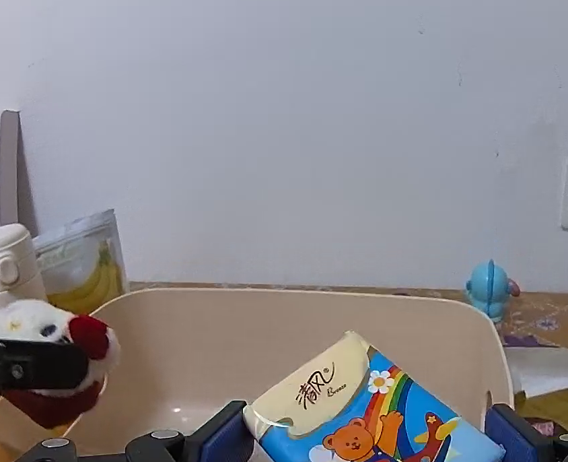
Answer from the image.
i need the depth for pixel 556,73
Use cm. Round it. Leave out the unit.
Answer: 51
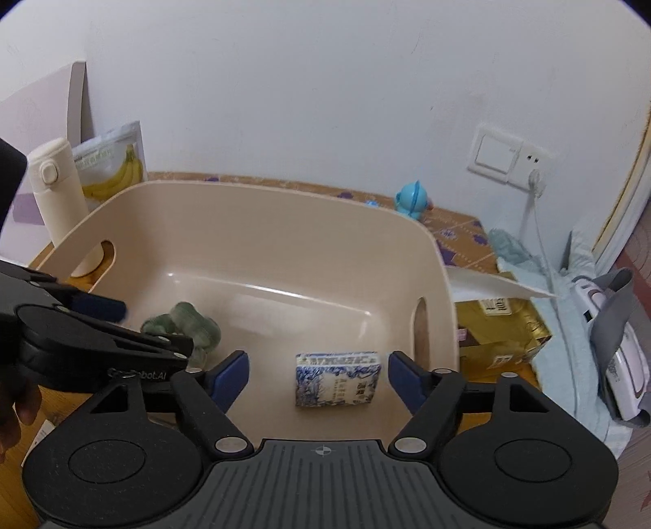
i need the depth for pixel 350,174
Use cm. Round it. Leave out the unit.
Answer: 51
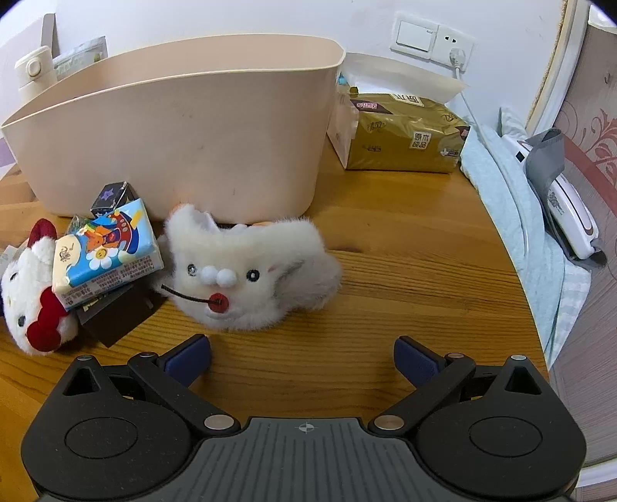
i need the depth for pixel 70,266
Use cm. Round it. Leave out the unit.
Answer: 11
